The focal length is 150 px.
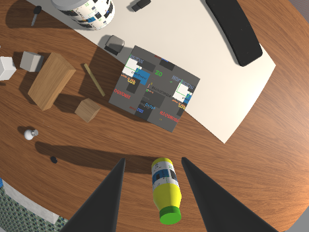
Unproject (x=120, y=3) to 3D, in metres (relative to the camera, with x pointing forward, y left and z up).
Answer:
(0.223, 0.060, 0.209)

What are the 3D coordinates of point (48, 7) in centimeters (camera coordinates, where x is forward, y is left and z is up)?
(20.7, 22.4, 23.3)

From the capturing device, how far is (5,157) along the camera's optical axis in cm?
29.4

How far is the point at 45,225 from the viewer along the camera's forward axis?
1377 mm

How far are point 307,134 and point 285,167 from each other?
0.142 meters

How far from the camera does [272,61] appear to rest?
26.6 centimetres

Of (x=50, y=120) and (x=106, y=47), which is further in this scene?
(x=50, y=120)

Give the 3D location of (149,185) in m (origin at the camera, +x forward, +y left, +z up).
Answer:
(0.326, 0.009, -0.162)

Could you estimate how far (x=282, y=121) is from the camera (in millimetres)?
309

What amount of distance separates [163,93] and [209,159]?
188 mm

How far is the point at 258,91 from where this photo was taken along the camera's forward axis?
0.282m

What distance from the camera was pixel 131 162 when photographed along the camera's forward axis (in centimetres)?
30.7

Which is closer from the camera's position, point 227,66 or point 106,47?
point 106,47

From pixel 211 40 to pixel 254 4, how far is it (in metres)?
0.169

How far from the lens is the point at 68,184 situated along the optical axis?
12.56 inches

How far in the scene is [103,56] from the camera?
25.0cm

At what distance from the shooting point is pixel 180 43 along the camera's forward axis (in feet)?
0.822

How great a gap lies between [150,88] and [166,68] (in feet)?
0.131

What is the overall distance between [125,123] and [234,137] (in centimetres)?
23.7

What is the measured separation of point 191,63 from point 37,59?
0.302m
